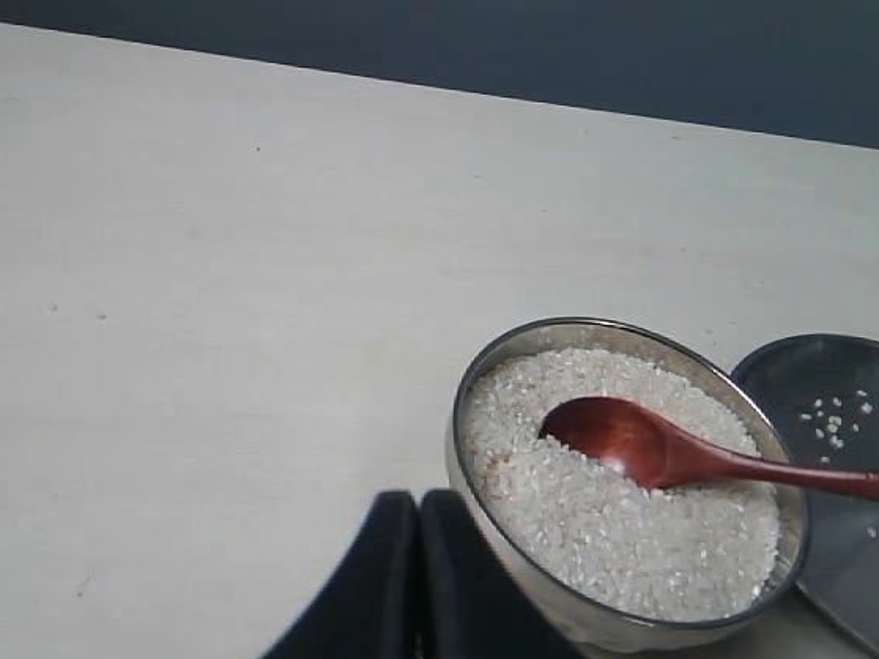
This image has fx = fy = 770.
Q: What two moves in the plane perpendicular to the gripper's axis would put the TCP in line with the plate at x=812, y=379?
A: 0.211 metres right / 0.091 metres down
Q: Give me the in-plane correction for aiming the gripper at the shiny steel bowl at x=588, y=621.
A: 0.055 metres right / 0.097 metres down
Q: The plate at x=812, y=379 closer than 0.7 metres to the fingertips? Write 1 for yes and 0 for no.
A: 1
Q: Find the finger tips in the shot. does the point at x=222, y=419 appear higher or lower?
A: higher
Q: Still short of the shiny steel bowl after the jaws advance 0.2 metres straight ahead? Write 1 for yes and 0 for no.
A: 0
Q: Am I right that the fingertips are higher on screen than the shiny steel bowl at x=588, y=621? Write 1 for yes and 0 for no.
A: 1
